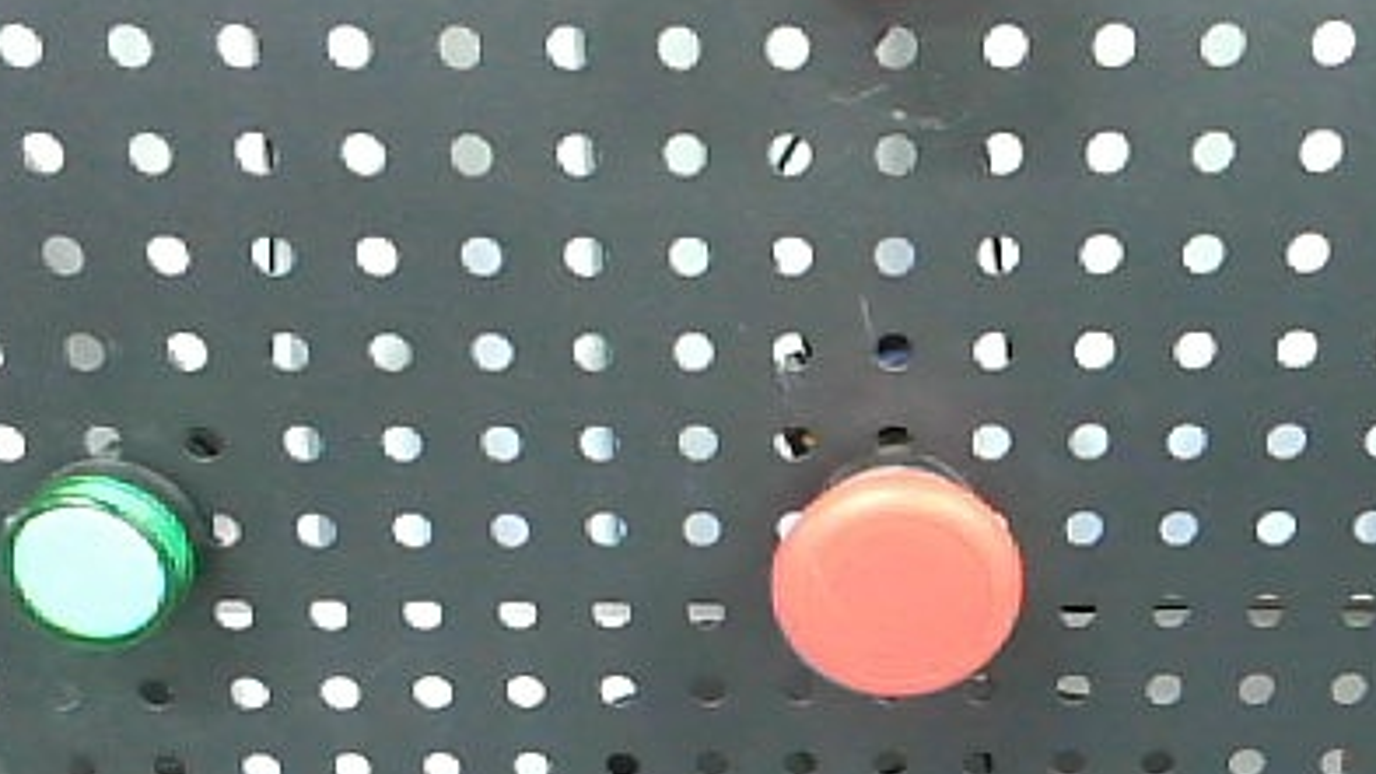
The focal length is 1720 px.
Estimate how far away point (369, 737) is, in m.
0.301
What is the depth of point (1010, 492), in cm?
28.1
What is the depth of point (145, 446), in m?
0.279
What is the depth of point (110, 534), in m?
0.272
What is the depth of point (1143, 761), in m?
0.303
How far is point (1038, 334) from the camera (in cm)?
26.9
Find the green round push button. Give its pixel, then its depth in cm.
(96, 558), 27.3 cm
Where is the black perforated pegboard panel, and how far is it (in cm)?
(411, 131), 25.5 cm
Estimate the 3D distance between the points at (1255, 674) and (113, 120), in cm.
20.2
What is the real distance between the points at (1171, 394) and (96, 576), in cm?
17.3
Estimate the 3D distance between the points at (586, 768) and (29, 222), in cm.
12.6
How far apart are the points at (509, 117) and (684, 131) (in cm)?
2.6
